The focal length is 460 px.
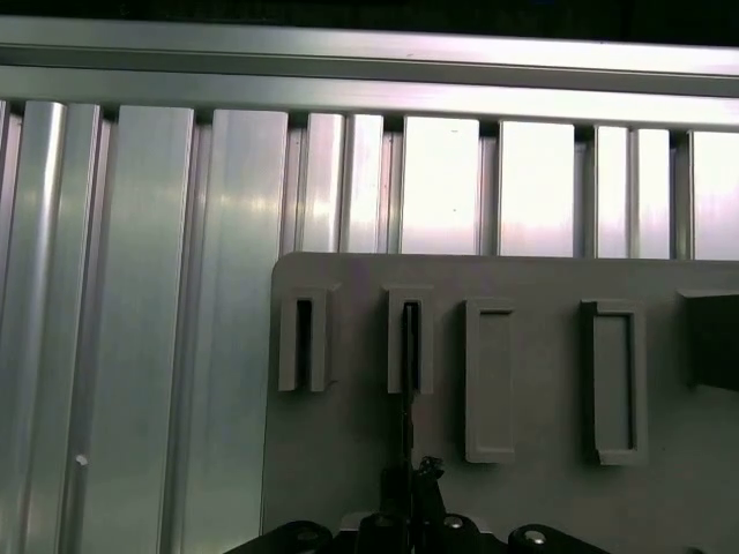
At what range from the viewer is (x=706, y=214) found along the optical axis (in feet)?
0.614

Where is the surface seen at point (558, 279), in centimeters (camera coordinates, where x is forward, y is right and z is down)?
(17.8, 7.4, -0.1)

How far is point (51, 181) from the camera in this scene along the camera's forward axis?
18.6 cm

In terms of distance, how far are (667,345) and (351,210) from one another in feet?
0.443

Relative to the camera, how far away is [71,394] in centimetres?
18.0

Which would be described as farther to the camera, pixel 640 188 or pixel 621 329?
pixel 640 188

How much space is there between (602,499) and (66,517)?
0.683 ft

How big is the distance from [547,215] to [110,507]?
0.209 m

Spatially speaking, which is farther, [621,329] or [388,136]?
[388,136]

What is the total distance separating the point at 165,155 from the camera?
0.186 m

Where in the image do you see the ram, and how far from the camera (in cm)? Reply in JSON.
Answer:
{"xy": [408, 368], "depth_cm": 14.9}

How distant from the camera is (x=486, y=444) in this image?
0.165 m

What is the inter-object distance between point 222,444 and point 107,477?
4.7cm

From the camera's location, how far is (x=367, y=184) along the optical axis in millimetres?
186

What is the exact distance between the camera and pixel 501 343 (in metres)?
0.169

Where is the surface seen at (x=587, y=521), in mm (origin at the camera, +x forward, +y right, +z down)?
(173, 84, 91)

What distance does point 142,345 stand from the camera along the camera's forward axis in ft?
0.592
